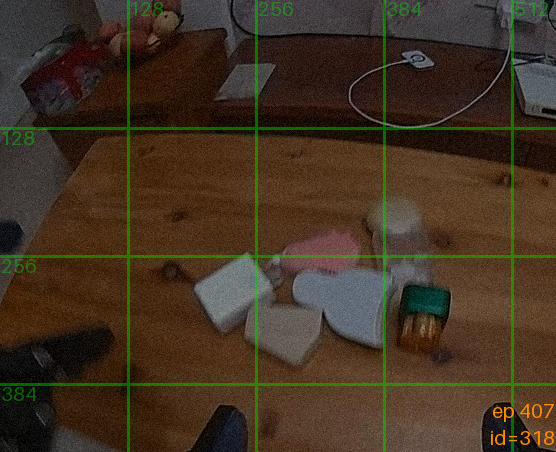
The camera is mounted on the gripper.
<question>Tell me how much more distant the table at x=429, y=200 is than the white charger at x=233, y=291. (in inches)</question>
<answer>2.2in</answer>
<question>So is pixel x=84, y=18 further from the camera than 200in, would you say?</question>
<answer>No</answer>
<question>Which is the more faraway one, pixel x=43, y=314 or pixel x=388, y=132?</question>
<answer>Pixel x=388, y=132</answer>
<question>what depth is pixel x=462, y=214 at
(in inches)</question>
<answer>14.7in</answer>
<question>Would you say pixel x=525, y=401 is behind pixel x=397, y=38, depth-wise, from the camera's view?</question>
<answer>No</answer>
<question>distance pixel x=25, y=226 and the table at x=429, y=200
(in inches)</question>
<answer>63.6in</answer>
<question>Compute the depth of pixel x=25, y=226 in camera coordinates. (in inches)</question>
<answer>59.1in</answer>
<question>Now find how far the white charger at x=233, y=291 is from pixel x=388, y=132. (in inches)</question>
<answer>29.8in</answer>
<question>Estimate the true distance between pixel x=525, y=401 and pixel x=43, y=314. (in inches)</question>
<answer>18.1in</answer>
